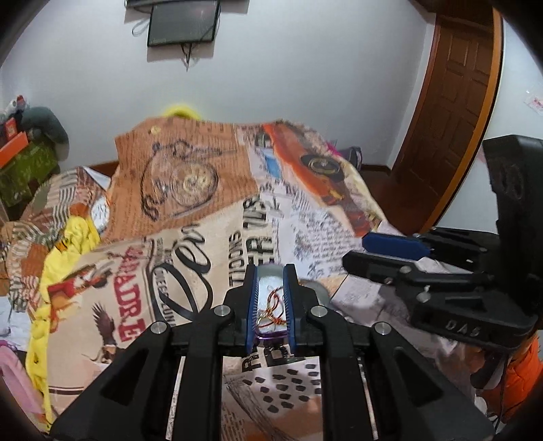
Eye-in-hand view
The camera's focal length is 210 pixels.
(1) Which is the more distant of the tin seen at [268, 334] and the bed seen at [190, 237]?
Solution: bed
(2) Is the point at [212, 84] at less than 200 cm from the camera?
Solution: Yes
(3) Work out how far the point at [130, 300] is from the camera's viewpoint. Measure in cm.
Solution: 20.8
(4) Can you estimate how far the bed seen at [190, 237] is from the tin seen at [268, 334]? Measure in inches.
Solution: 8.1
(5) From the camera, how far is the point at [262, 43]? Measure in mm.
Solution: 969
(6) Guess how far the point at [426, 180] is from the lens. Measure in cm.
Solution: 156.0
